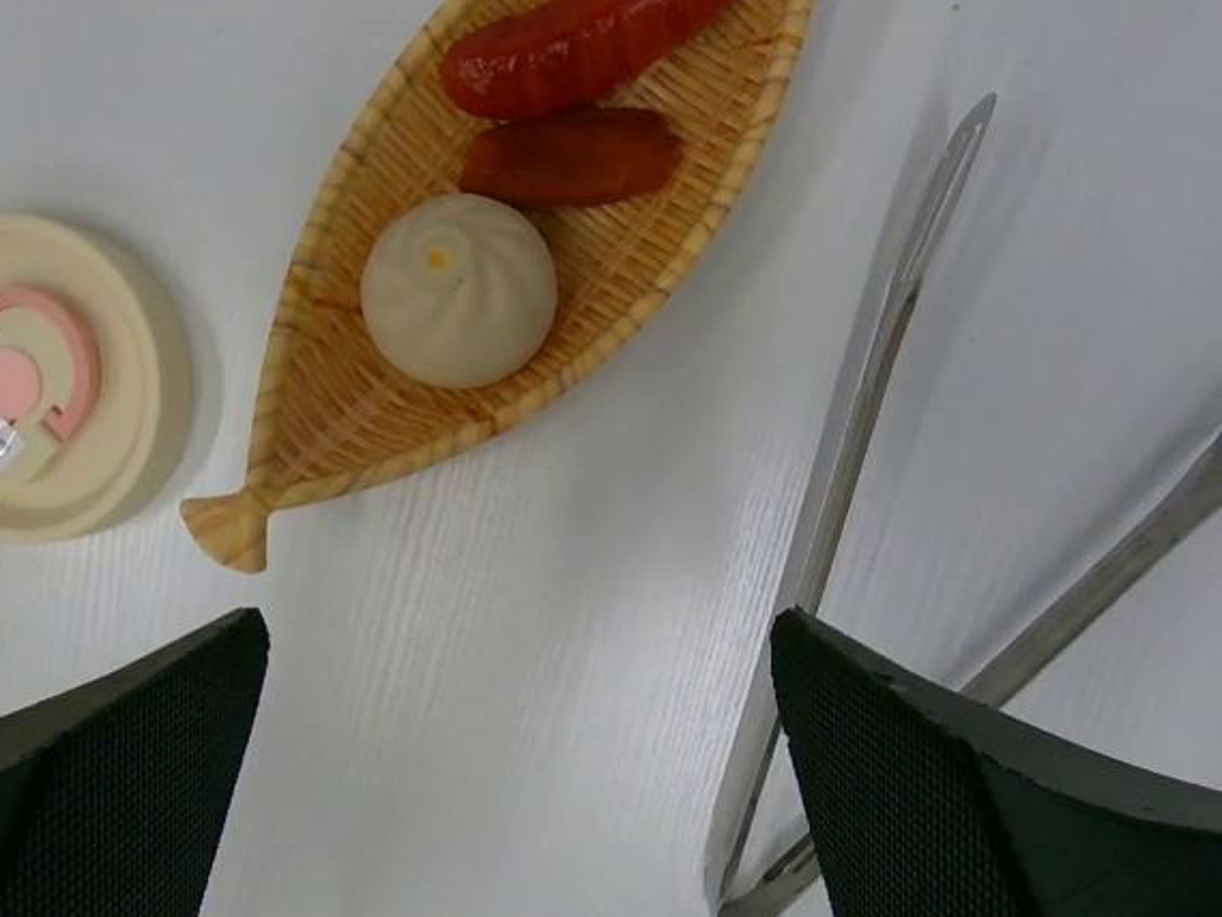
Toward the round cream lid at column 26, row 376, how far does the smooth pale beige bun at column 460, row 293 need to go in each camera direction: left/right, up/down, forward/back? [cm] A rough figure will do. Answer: 16 centimetres to the left, 1 centimetre down, 5 centimetres forward
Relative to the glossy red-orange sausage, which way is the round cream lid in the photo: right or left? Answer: Left
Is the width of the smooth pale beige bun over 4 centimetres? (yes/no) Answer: Yes
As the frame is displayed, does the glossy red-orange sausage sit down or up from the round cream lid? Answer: Up
